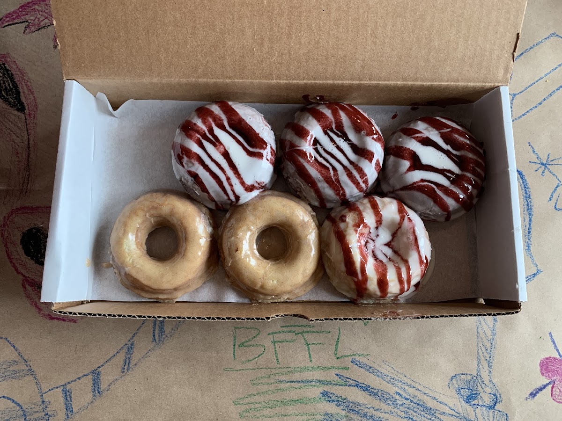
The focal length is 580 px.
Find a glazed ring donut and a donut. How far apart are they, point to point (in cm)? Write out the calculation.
Glazed ring donut: at (177, 264), depth ≈ 44.5 cm
Donut: at (280, 263), depth ≈ 45.5 cm
Gap across the image ≈ 8.0 cm
Depth gap = 45.5 - 44.5 = 1.0 cm
Distance = √(gap across the image² + depth gap²) = √(8.0² + 1.0²) = 8.1 cm
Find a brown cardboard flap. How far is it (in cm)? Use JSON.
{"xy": [285, 310], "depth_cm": 43.4}
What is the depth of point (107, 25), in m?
0.422
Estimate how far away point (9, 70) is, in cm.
49.7
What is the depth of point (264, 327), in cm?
47.7
